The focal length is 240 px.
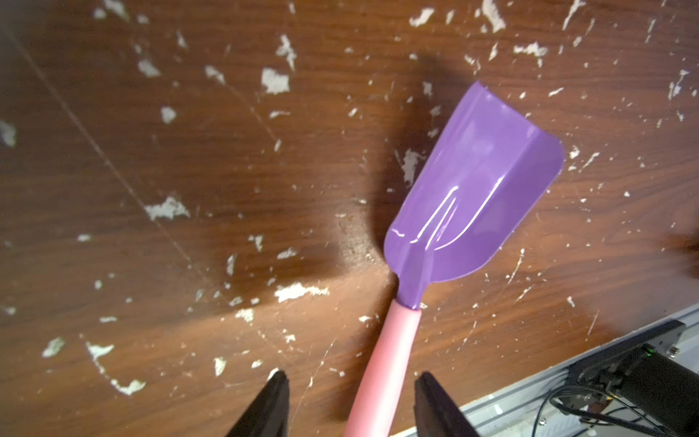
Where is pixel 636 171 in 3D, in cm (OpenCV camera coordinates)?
(22.0, -4.2, 18.7)

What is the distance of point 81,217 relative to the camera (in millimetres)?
89

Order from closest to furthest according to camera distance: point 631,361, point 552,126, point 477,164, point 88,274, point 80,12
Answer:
1. point 80,12
2. point 88,274
3. point 477,164
4. point 552,126
5. point 631,361

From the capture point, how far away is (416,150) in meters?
0.12

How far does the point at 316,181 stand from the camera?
11.1 centimetres

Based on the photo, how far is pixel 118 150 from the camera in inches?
3.39

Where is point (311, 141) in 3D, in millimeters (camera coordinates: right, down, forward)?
(-16, -35, 105)

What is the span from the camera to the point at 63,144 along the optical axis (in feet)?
0.27

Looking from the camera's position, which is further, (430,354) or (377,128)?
(430,354)

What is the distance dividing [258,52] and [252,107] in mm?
18

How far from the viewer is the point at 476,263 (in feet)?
0.45

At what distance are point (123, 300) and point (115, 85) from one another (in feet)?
0.25

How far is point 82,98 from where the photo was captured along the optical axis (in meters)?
0.08

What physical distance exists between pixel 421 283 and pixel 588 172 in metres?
0.14

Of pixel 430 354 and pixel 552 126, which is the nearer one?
pixel 552 126

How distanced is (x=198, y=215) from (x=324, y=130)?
0.06 m

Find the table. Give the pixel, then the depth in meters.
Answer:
[189, 170], 0.095 meters

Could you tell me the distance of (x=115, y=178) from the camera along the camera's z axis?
0.290 feet
